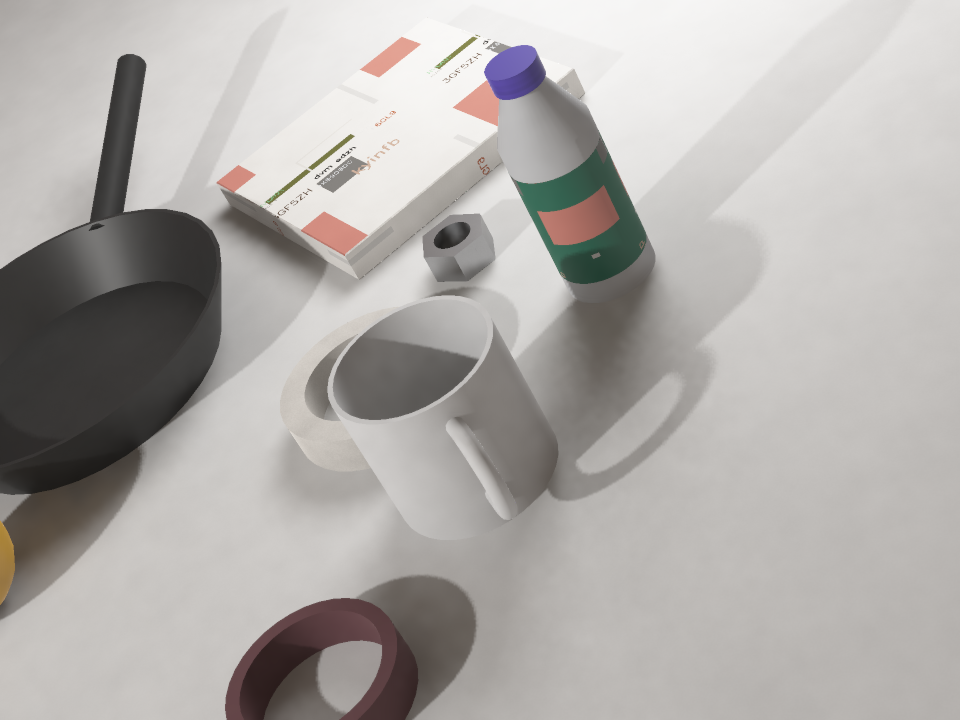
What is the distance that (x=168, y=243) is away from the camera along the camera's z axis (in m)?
1.242

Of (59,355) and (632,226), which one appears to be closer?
(632,226)

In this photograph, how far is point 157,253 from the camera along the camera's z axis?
49.26 inches

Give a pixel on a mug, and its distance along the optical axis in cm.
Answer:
(451, 432), 89.3 cm

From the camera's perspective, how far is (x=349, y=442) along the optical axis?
1011mm

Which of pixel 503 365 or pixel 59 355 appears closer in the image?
pixel 503 365

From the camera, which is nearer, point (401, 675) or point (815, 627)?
point (815, 627)

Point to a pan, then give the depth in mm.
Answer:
(104,323), 1246 mm

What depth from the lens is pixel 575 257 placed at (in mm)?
1027

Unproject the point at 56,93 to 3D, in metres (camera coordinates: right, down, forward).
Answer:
(-0.356, -0.224, 1.563)

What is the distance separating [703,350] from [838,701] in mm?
251

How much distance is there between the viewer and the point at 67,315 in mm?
1274

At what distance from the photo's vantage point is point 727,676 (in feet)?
2.671

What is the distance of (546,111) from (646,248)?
11.1 cm

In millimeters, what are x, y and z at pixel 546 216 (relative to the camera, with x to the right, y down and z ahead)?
(36, -78, 1012)

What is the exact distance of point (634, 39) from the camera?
1.241 metres

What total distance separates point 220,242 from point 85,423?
0.569 ft

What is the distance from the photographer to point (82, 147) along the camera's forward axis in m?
1.467

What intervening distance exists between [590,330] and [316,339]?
0.192 meters
